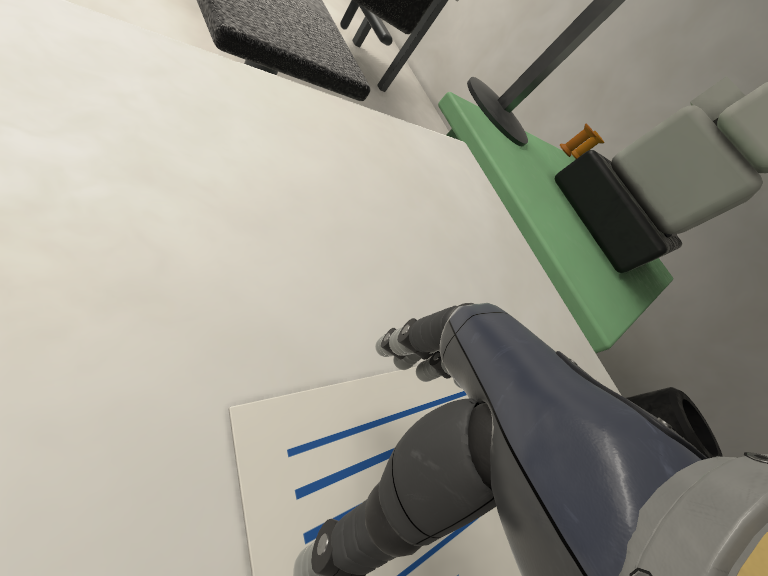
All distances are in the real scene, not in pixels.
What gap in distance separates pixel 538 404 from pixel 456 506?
3.7 cm

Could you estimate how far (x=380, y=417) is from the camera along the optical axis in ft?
0.864

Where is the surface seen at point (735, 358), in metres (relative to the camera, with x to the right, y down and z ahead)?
(1.950, 0.391, 1.865)

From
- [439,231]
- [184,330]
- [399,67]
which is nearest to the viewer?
[184,330]

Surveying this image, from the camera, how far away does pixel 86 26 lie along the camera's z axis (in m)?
0.278

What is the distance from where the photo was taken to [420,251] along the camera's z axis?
414mm

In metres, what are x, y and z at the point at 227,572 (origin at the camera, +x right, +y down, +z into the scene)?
(-0.079, 0.144, 0.170)

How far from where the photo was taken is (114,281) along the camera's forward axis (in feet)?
0.662

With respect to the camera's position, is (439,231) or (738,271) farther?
(738,271)

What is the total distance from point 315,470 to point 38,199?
234mm

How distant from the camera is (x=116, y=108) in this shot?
258 mm

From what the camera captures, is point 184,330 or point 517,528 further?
point 184,330

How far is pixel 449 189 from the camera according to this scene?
55.4cm

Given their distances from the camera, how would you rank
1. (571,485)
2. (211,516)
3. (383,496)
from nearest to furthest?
1. (571,485)
2. (383,496)
3. (211,516)

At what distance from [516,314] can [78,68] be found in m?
0.523

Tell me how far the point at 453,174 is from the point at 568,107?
2278 millimetres

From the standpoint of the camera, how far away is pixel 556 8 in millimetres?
2266

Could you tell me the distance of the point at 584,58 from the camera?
7.182 feet

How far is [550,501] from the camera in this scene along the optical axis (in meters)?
0.065

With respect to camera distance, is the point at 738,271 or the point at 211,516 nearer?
the point at 211,516

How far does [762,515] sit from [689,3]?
2.872 m

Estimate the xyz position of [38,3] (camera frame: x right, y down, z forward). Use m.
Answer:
(-0.268, -0.221, 0.261)

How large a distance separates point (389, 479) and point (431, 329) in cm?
6.9
